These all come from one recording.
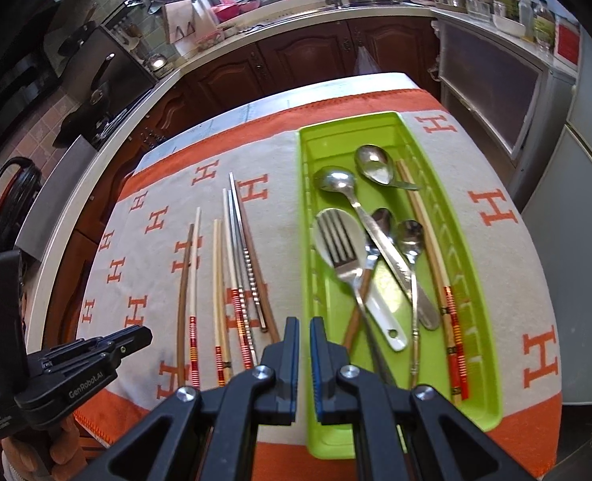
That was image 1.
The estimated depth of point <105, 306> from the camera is 292 millimeters.
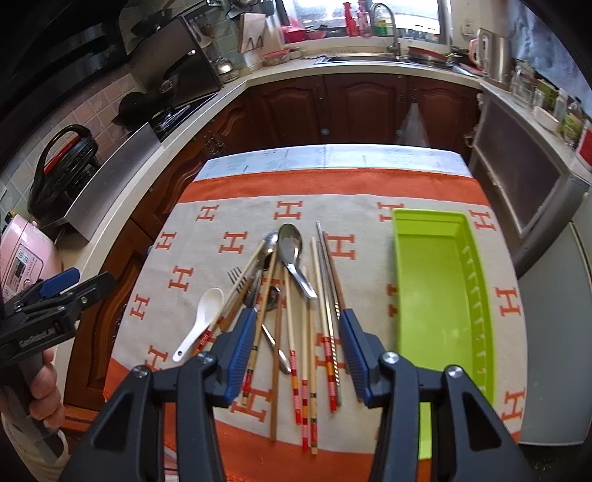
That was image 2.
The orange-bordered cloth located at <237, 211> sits 412 millimeters from the camera.
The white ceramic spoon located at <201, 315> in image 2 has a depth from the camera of 302 millimeters.
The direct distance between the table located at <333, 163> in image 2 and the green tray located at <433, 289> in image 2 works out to 318 millimeters.
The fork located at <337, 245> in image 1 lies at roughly 187 millimeters from the camera.
